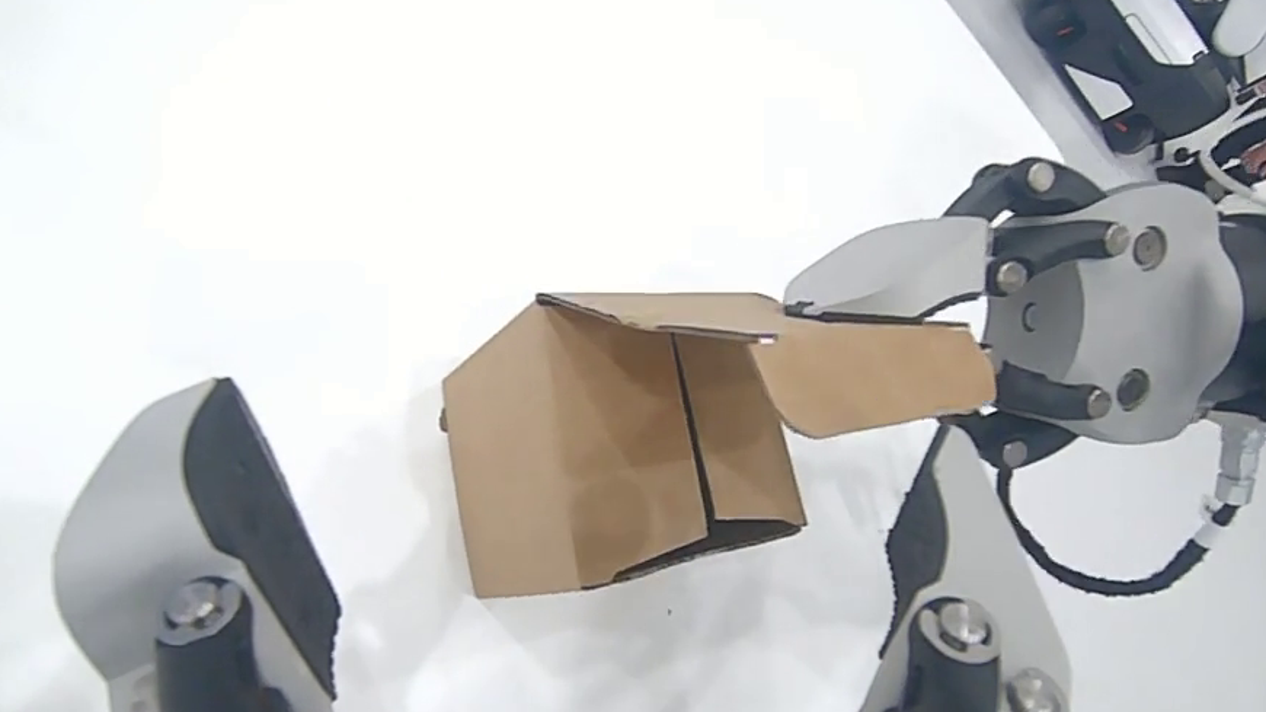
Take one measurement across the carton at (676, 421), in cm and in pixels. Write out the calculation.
Real span: about 16.1 cm
Endpoints: (452, 463), (988, 363)
Span in the image = sqrt((988 - 452)^2 + (463 - 363)^2) = 545 px
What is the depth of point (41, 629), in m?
0.180
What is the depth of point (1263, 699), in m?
1.832
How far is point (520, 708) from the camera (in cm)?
23.9
